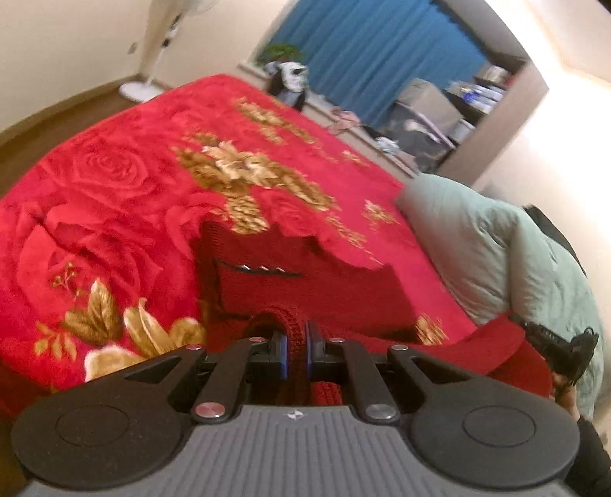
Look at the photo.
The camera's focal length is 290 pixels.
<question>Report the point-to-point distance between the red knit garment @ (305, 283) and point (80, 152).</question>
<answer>approx. 49.2 cm</answer>
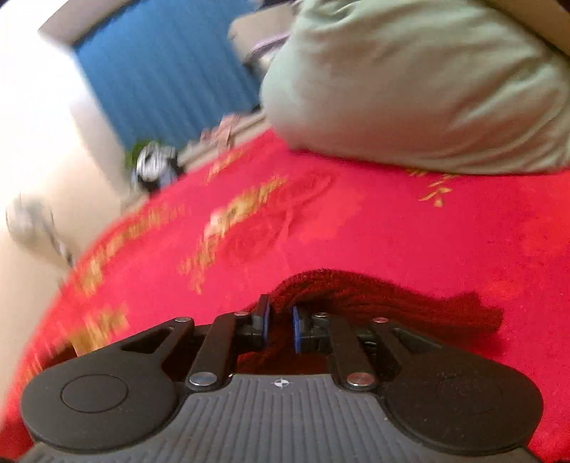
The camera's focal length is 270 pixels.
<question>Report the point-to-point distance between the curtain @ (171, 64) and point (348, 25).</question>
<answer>approx. 225.1 cm</answer>
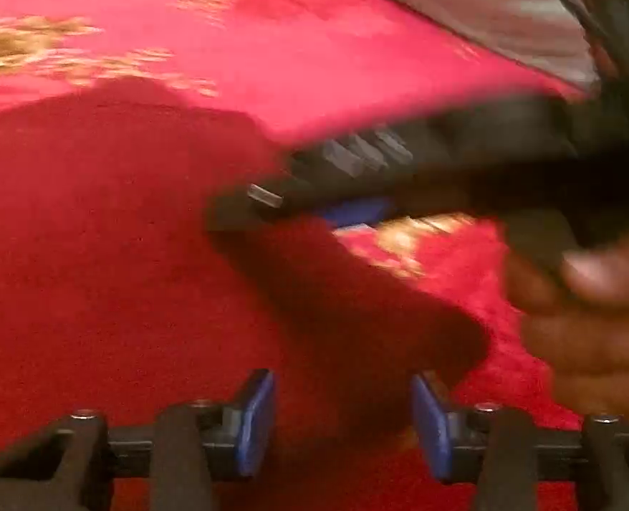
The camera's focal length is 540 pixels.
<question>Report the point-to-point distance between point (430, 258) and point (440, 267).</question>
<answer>approx. 0.9 cm</answer>
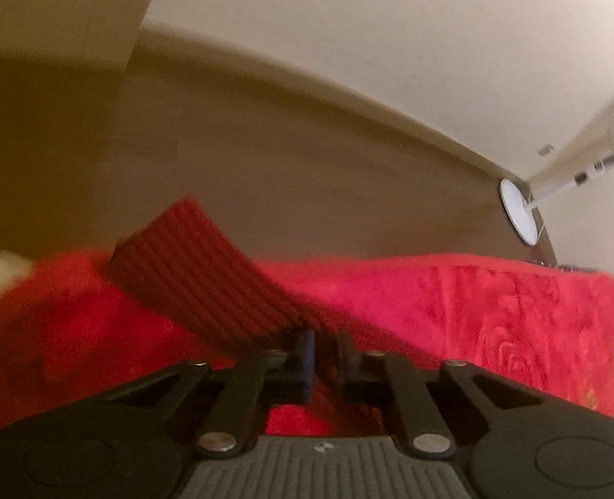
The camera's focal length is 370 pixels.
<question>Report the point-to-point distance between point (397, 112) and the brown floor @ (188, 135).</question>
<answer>approx. 80.7 cm</answer>
